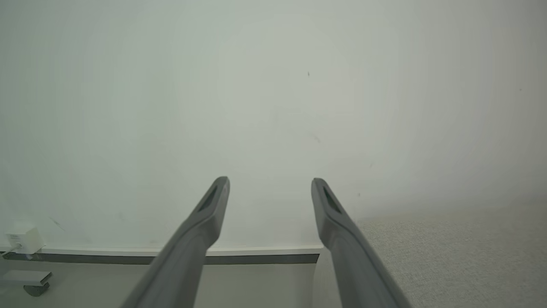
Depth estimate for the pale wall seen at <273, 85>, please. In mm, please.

518 millimeters.

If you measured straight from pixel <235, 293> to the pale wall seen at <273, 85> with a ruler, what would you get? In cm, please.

60.8 centimeters.

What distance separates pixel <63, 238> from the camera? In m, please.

0.724 meters.

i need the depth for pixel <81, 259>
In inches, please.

29.1 inches.

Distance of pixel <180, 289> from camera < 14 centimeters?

Yes.

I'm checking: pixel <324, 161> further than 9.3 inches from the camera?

Yes.

